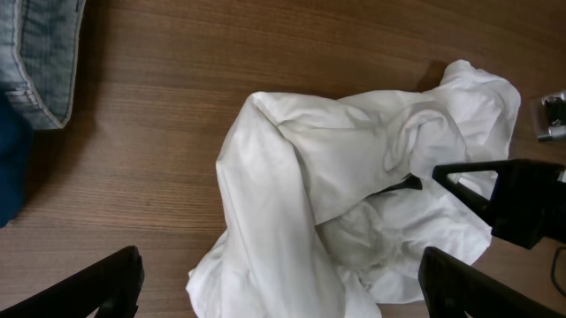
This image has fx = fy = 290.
Keeping the gripper fixed, to line up with it the grey-blue garment located at (40, 22) would have to be pushed in this view to the right.
Sliding the grey-blue garment located at (40, 22) over to the navy garment located at (16, 132) would move it in the image in this vertical direction: down.
Best lateral move for the gripper to clear the navy garment located at (16, 132): right.
